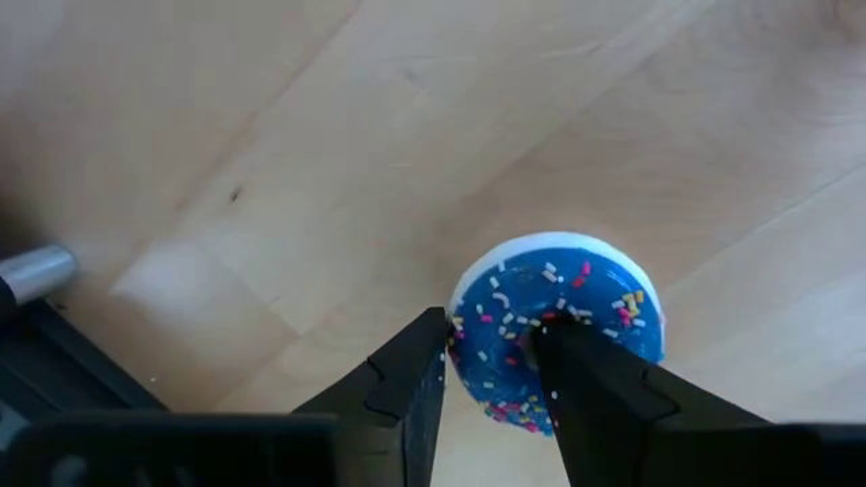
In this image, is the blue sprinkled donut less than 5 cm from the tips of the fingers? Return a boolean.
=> true
